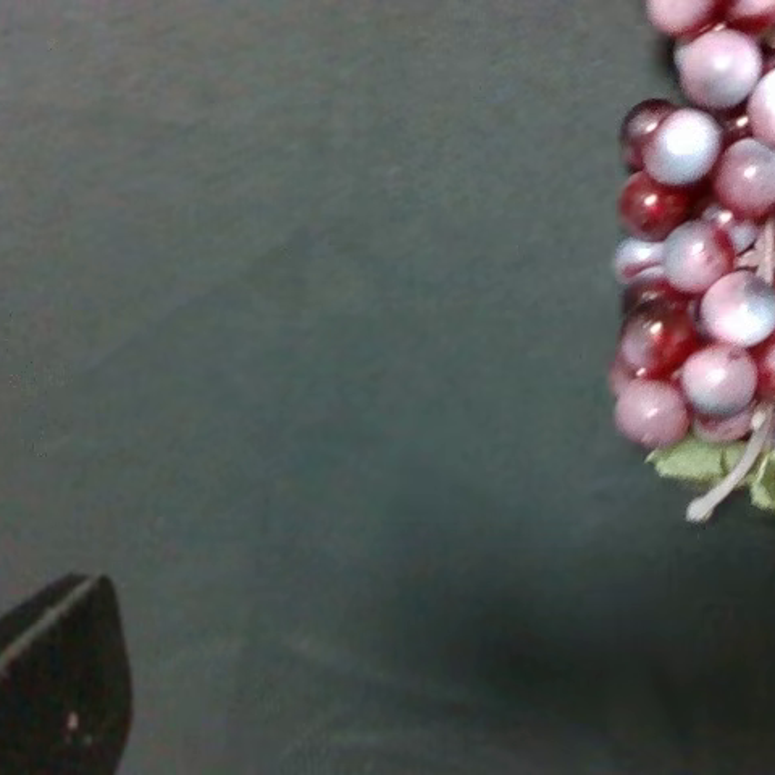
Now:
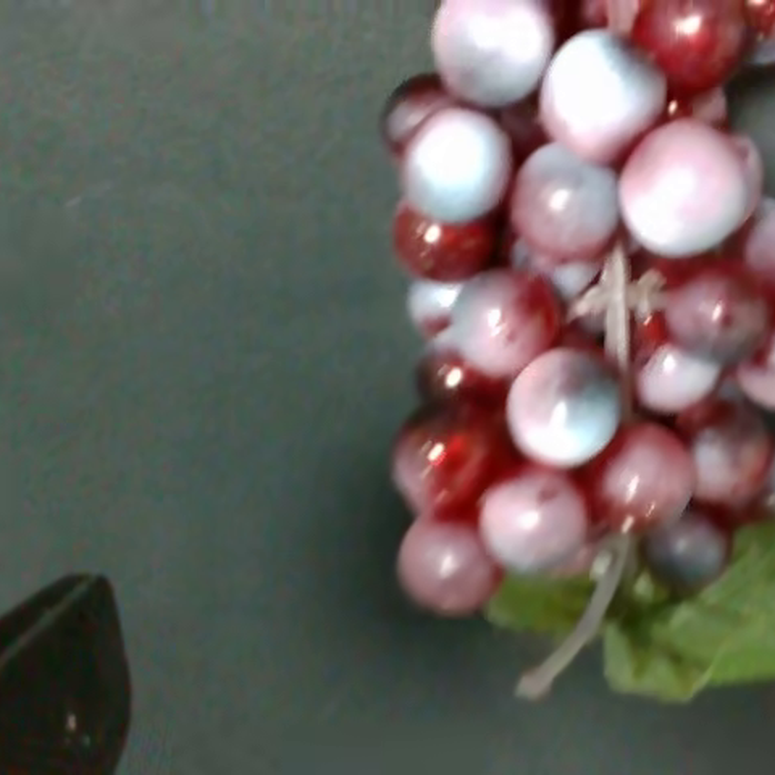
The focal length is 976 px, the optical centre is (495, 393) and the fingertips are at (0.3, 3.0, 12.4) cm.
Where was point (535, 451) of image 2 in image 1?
[724, 332]
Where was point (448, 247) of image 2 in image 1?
[660, 208]
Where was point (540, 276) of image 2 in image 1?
[723, 231]
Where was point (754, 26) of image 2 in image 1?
out of view
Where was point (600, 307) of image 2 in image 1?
[755, 263]
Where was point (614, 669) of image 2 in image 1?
[758, 500]
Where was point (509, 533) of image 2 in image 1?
[703, 383]
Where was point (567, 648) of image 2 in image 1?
[727, 483]
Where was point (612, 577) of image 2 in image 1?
[761, 437]
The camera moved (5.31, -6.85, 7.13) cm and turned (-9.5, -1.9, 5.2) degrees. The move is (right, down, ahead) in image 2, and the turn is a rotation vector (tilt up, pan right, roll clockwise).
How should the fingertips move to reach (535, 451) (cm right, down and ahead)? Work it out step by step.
Same point in image 1: (724, 332)
Lens distortion: small
Corrected for the turn = (724, 332) rotated by (9.5, 1.9, -5.2) degrees = (751, 142)
Disparity in y = 142 - 451 = -309 px
Pixels from centre = 142 - 393 = -251 px
Depth = (focal length · move down - pixels from centre · move ahead) / disparity = (976 · (-6.85) - (-251) · 7.13) / (-309) = (-6685.6 - (-1789.63)) / (-309) = -4895.97 / (-309) = 15.8 cm
Right of the camera = (x - centre x) · depth / focal length = (535 - 495) · 15.8 / 976 = 0.6 cm
Down from the camera = (y - centre y) · depth / focal length = (451 - 393) · 15.8 / 976 = 0.9 cm
From the fingertips = (right, down, depth) - fingertips = (0.6, 0.9, 15.8) - (0.3, 3.0, 12.4) = (0.3, -2.1, 3.4) cm
Between the fingers? no
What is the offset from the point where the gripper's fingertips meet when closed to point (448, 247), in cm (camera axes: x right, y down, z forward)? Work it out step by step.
Same point in image 1: (660, 208)
Lens distortion: small
Corrected for the turn = (660, 208) rotated by (9.5, 1.9, -5.2) degrees = (676, 15)
Disparity in y = 15 - 247 = -232 px
Pixels from centre = 15 - 393 = -378 px
Depth = (focal length · move down - pixels from centre · move ahead) / disparity = (976 · (-6.85) - (-378) · 7.13) / (-232) = (-6685.6 - (-2695.14)) / (-232) = -3990.46 / (-232) = 17.2 cm
Right of the camera = (x - centre x) · depth / focal length = (448 - 495) · 17.2 / 976 = -0.8 cm
Down from the camera = (y - centre y) · depth / focal length = (247 - 393) · 17.2 / 976 = -2.6 cm
From the fingertips = (right, down, depth) - fingertips = (-0.8, -2.6, 17.2) - (0.3, 3.0, 12.4) = (-1.1, -5.6, 4.8) cm
Between the fingers? no
